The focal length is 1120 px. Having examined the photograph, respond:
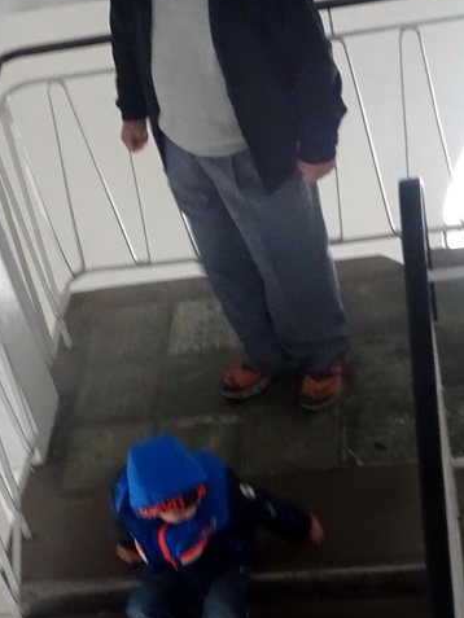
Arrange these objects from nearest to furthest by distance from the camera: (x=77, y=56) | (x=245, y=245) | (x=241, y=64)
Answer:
1. (x=241, y=64)
2. (x=245, y=245)
3. (x=77, y=56)

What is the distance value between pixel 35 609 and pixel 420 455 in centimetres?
135

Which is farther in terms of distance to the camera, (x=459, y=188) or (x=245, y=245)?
(x=459, y=188)

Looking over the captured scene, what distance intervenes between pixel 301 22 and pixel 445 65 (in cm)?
277

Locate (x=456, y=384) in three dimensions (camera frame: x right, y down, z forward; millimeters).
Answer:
(645, 219, 3278)

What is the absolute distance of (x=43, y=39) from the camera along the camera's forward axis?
4.56 meters

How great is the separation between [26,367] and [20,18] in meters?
1.84

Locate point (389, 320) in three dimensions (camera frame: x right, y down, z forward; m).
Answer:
(0.48, 0.04, 3.50)

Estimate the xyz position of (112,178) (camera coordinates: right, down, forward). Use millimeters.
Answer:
(-557, -606, 5172)

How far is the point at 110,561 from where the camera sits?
2.97 meters

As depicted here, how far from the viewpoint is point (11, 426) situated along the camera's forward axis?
10.5 feet

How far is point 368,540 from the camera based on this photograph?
2.90m

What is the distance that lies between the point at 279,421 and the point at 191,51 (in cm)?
117

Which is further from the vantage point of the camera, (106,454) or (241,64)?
(106,454)

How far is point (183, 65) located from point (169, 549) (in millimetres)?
1095

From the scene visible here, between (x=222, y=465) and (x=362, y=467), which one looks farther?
(x=362, y=467)

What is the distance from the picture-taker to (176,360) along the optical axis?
351cm

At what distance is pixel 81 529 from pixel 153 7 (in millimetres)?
1422

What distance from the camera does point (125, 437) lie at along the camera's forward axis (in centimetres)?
328

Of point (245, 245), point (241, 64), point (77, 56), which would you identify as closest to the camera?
point (241, 64)

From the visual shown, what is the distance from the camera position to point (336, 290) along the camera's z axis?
3.07m

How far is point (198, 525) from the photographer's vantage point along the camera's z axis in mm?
2503

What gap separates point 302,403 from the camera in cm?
321
